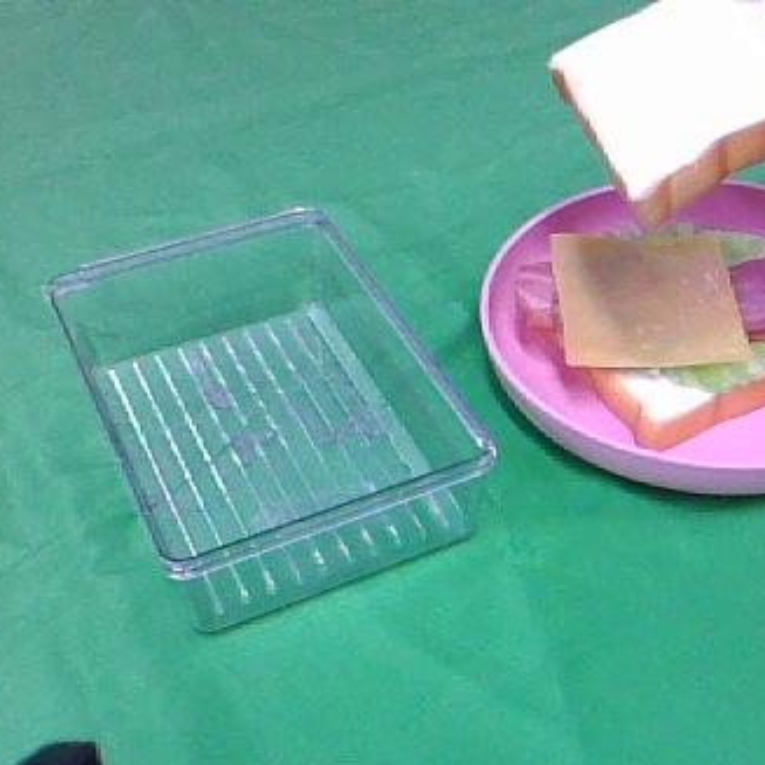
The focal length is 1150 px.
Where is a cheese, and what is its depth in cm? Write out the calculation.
Location: (646, 302)
Edges: (560, 299), (735, 299)
Span in pixels = 735 - 560 = 175 px
Physical span ≈ 8.0 cm
Distance from the camera = focal length × physical span / span in pixels = 1150 × 8.0 / 175 = 52.6 cm
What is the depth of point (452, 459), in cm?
47.1
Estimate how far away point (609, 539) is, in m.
0.477
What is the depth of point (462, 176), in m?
0.662
